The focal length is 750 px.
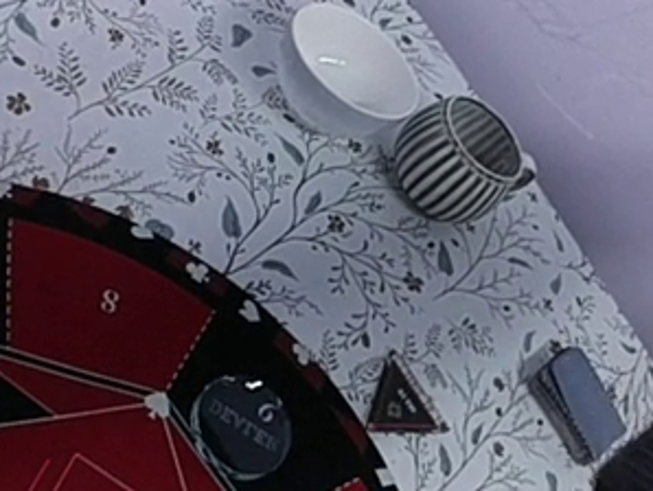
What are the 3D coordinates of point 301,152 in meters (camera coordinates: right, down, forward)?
(-0.020, -0.071, 0.573)

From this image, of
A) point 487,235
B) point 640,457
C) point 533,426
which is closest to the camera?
point 640,457

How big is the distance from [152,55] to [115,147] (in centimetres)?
9.8

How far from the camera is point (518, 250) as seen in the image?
2.215 ft

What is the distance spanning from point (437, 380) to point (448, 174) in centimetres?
16.1

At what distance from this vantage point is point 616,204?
773mm

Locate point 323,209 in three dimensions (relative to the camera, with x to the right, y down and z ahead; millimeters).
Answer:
(-2, -27, 553)

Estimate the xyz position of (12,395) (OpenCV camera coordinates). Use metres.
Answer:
(-0.161, 0.072, 0.352)

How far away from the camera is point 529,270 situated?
26.44 inches

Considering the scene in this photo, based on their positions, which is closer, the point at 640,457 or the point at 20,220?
the point at 640,457

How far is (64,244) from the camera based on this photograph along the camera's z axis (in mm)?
413

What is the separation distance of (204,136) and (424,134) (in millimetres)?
176

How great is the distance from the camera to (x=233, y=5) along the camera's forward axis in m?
0.620

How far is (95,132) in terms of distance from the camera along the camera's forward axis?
46.8 centimetres

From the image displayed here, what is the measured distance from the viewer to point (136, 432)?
14.96 inches

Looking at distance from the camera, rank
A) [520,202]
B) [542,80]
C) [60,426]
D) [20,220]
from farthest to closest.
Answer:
[542,80]
[520,202]
[20,220]
[60,426]

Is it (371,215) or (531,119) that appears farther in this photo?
(531,119)

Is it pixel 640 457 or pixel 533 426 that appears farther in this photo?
pixel 533 426

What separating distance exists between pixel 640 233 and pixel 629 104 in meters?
0.142

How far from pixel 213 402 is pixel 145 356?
46mm

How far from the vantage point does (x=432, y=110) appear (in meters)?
0.590

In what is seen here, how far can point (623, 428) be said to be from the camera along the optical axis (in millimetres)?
588

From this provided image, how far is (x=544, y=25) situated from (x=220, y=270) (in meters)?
0.503
